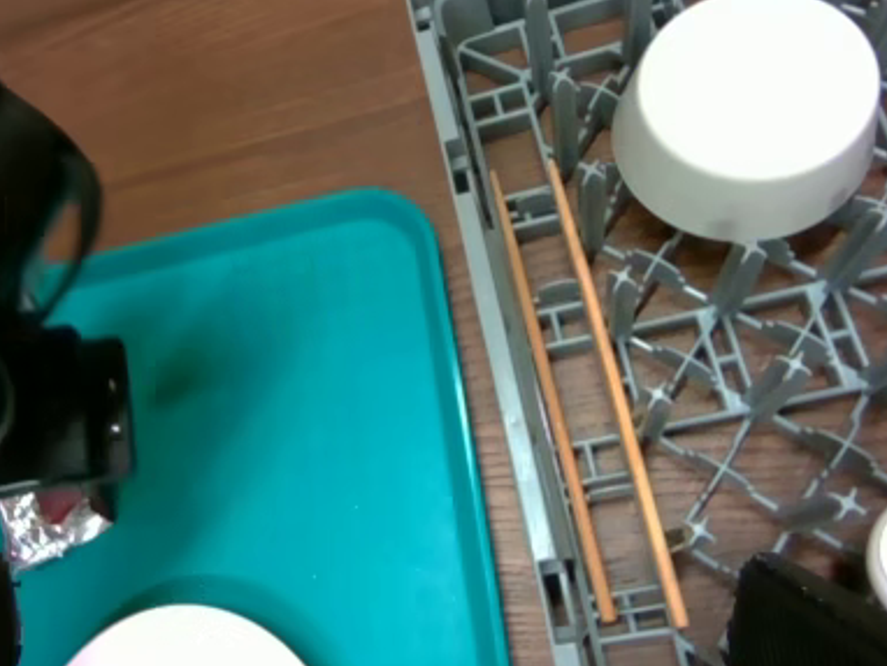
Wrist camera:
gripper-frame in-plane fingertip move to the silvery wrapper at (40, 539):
Left 0.20 m and down 0.23 m
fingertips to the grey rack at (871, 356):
0.35 m
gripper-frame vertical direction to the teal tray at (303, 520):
Down
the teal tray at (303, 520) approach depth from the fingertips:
0.26 m
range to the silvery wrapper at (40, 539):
0.44 m
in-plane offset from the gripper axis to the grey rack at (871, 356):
Right 0.24 m and down 0.09 m
